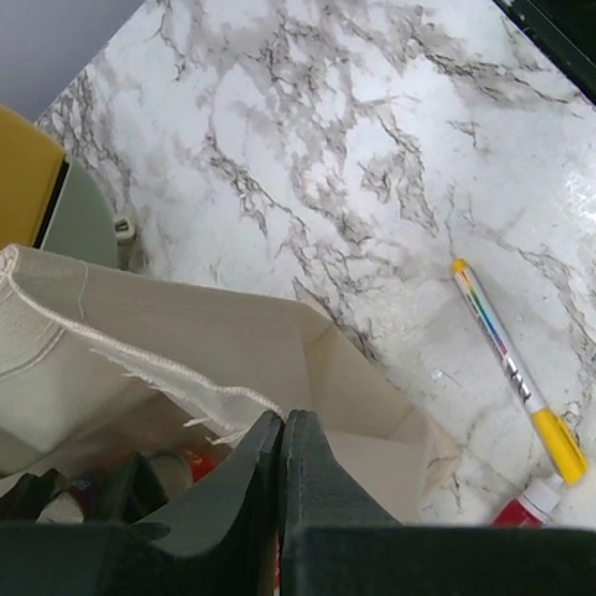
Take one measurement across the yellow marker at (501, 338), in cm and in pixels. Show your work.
Physical size ≈ 14.1 cm
Opposite edges: (458, 259), (579, 478)
Size in pixels = √((579 - 458)² + (478 - 259)²) = 250 px
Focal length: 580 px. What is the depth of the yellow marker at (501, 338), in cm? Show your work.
Distance from the camera = focal length · physical size / size in pixels = 580 · 14.1 / 250 = 32.7 cm
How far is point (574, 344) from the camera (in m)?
0.321
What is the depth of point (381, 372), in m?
0.366
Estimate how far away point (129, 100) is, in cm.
48.3
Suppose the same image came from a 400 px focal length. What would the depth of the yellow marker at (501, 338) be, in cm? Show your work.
Distance from the camera = focal length · physical size / size in pixels = 400 · 14.1 / 250 = 22.6 cm
